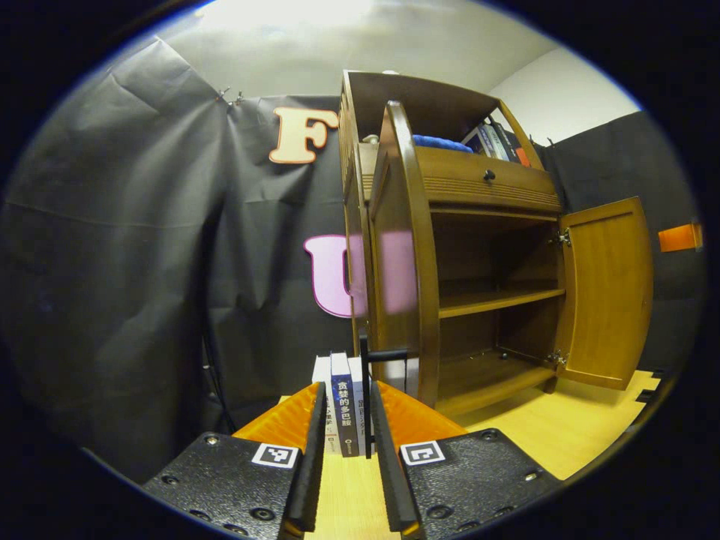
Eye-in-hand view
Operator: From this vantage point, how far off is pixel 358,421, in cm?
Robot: 37.0 centimetres
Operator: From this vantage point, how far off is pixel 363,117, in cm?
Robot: 71.5 centimetres
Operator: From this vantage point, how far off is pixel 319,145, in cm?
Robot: 76.1 centimetres
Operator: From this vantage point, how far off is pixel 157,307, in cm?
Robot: 34.5 centimetres
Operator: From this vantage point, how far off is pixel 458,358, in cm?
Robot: 77.5 centimetres
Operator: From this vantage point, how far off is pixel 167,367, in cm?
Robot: 32.9 centimetres
